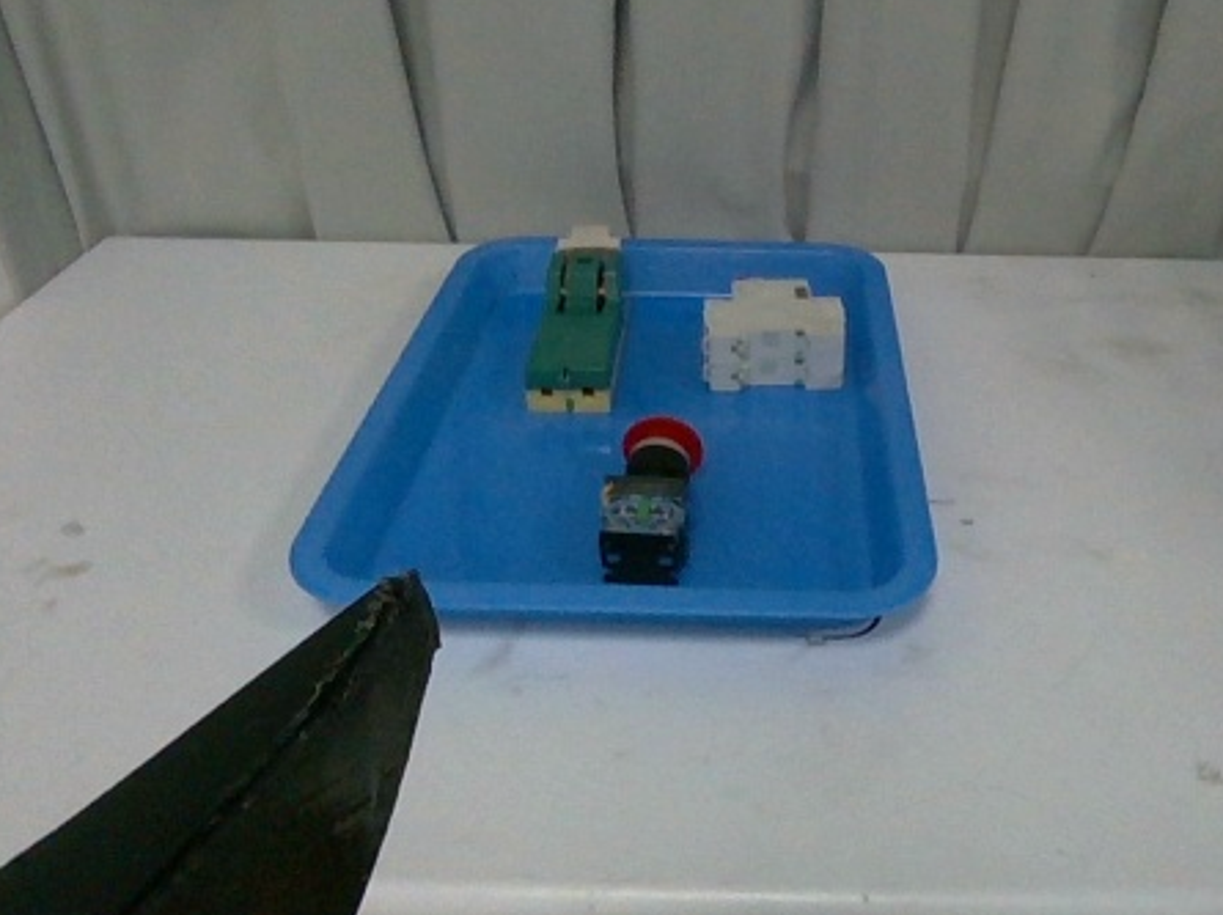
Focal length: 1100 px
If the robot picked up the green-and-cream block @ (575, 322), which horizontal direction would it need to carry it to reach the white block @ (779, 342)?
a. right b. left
a
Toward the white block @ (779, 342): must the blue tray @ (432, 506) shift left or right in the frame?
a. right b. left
a
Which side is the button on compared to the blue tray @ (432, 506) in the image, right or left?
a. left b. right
b
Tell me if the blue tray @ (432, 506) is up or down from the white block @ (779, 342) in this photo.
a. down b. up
a
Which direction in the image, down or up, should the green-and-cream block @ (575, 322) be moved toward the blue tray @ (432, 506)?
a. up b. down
b
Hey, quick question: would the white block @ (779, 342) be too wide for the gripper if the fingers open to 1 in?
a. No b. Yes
b
